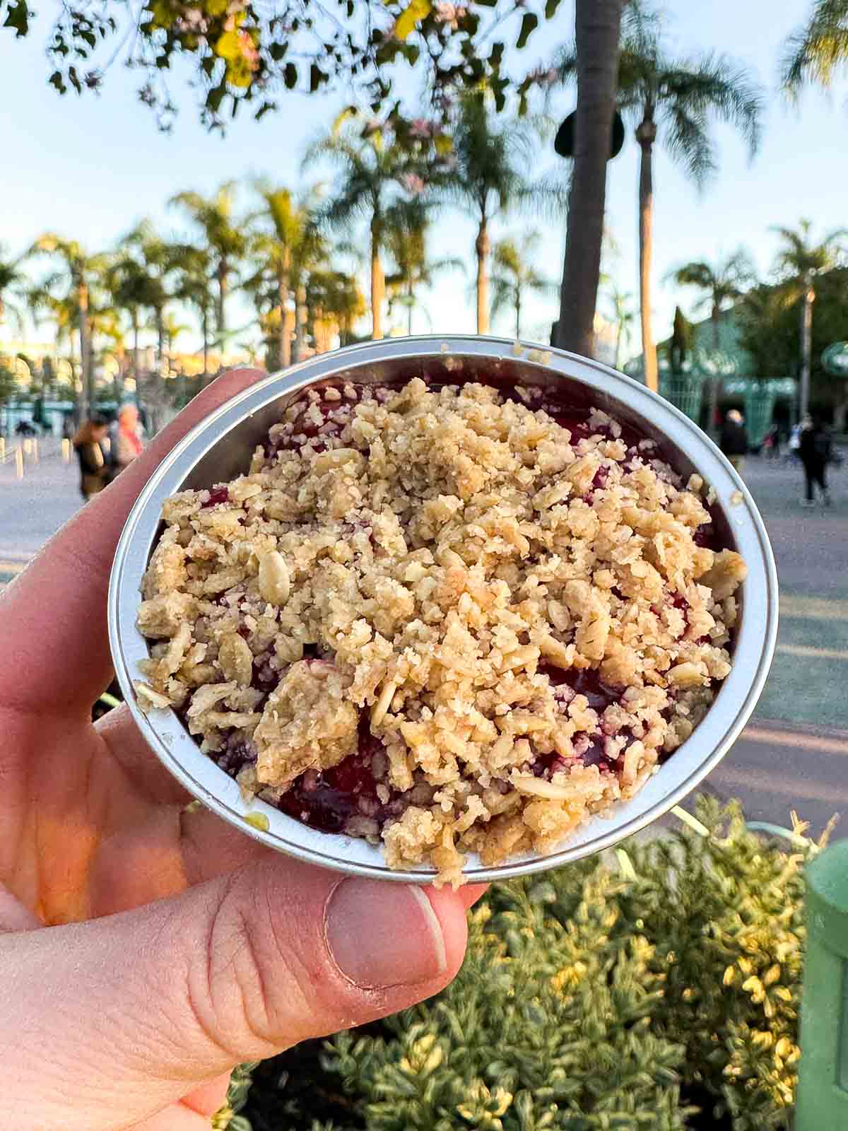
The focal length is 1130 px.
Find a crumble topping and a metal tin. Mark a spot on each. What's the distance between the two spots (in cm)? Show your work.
Crumble topping: pixel (440, 618), depth ≈ 15.9 cm
Metal tin: pixel (448, 363), depth ≈ 16.9 cm
Gap in the image plane ≈ 3.7 cm
Depth gap = 16.9 − 15.9 = 1.0 cm
Straight-line distance = √(gap in the image plane² + depth gap²) = √(3.7² + 1.0²) = 3.8 cm
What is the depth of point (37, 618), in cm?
17.4
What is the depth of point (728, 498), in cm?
16.5
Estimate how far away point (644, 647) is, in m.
0.16
